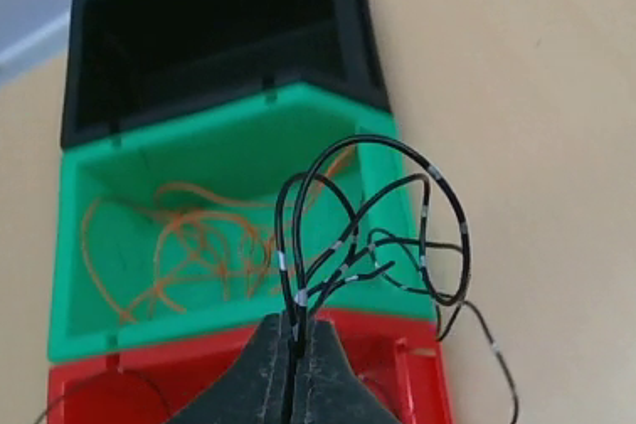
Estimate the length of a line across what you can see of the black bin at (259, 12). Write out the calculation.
Physical size ≈ 18.1 cm
Opposite edges: (70, 51), (369, 15)
Size in the image = √((369 − 70)² + (51 − 15)²) = 301 px
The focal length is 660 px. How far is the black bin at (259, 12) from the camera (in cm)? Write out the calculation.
Depth = focal length × physical size ÷ size in the image = 660 × 18.1 ÷ 301 = 39.7 cm
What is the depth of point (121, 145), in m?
0.352
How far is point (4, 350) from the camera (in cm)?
41.8
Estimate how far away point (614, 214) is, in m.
0.345
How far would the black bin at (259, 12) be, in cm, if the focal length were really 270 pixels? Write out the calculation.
Depth = focal length × physical size ÷ size in the image = 270 × 18.1 ÷ 301 = 16.2 cm
